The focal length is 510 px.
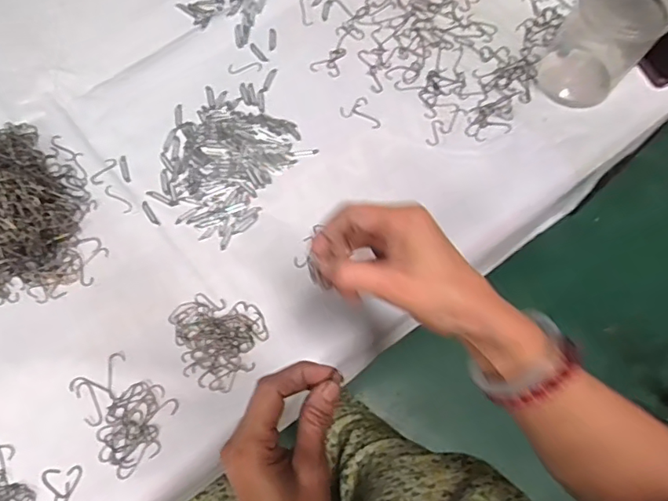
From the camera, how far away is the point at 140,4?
24.83 inches

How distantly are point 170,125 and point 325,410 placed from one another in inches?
15.82

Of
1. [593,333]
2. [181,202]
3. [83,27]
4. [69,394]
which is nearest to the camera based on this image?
[69,394]

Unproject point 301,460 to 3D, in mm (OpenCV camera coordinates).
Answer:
(-20, 122, 285)

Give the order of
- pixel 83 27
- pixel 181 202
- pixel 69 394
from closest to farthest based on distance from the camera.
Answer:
pixel 69 394 → pixel 181 202 → pixel 83 27

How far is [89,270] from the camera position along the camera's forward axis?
500mm

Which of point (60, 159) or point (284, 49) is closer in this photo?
point (60, 159)

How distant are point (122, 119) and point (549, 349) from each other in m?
0.490

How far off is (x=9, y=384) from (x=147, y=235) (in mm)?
196

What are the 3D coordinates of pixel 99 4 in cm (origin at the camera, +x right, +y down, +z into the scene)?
(-29.1, -30.1, 62.5)

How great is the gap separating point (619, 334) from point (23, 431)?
1453 mm

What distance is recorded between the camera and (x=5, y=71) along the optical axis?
58.0 centimetres

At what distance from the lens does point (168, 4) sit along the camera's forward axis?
633 mm

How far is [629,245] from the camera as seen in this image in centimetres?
143.4

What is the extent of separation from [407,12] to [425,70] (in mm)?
84

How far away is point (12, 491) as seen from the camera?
1.341 ft

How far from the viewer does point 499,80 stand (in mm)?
621

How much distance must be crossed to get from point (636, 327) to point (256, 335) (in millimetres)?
1254

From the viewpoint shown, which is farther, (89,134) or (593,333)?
(593,333)

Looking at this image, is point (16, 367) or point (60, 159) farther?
point (60, 159)

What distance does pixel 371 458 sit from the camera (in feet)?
2.121

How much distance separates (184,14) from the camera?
629 millimetres

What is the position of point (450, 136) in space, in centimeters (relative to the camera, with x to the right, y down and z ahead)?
(12.4, -12.2, 58.9)
